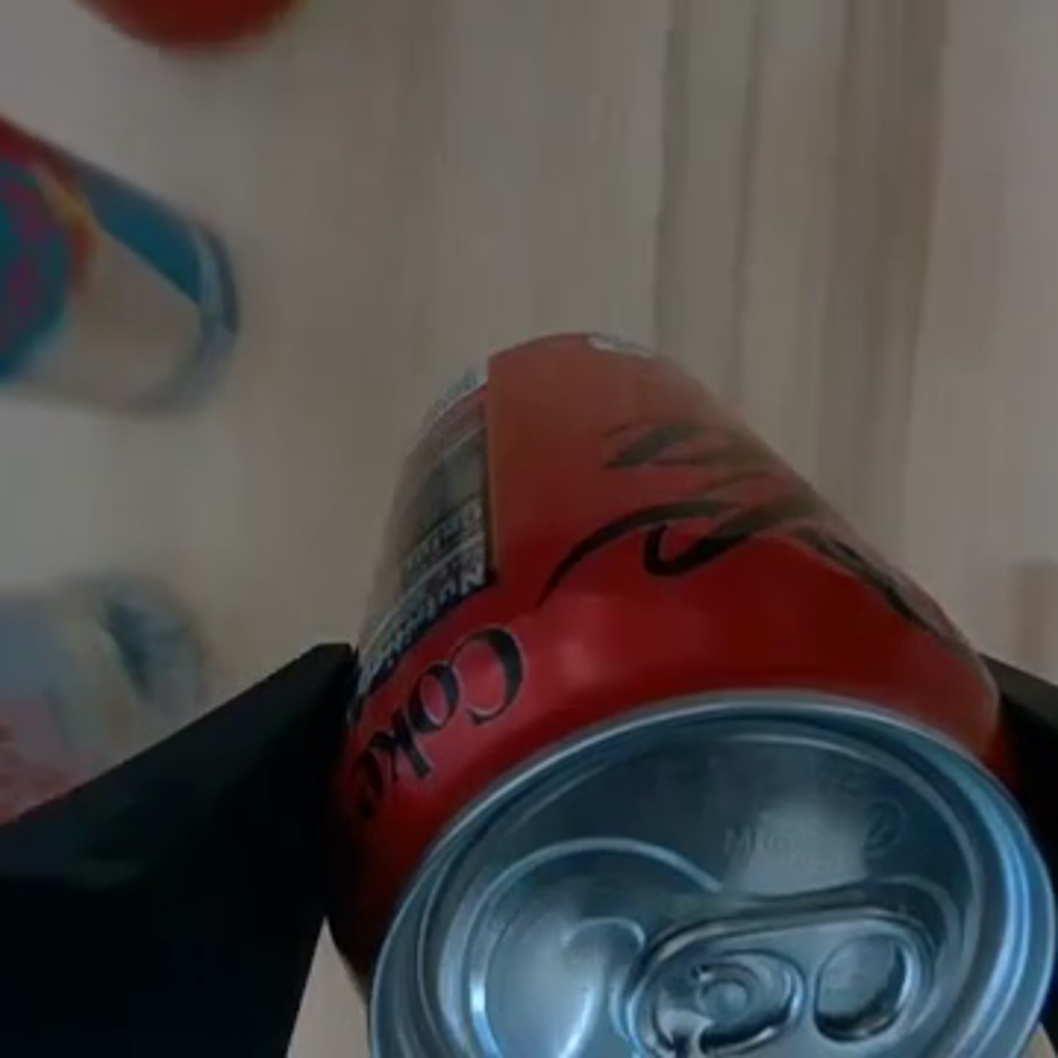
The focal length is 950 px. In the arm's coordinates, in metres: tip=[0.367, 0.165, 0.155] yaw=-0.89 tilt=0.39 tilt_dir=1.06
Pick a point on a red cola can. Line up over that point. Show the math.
Red cola can: at (689, 856)
Where the gripper would land: (676, 704)
Error right in the picture ≈ 0.004 m
Error up in the picture ≈ -0.006 m
Picture right, in the arm's axes = (cos(yaw), sin(yaw)) = (cos(-0.89), sin(-0.89)) = (0.629, -0.777)
Picture up, in the arm's axes = (-sin(yaw), cos(yaw)) = (0.777, 0.629)
Move = error right × picture right + error up × picture up = 0.004 × (0.629, -0.777) + (-0.006) × (0.777, 0.629) = (-0.002, -0.007) m
Goal = tip + move = (0.367, 0.165) + (-0.002, -0.007) = (0.365, 0.158) m
Distance to move = √((-0.002)² + (-0.007)²) = 0.007 m
Lined up before moving (within 0.02 m)? 0.007 < 0.02, so yes
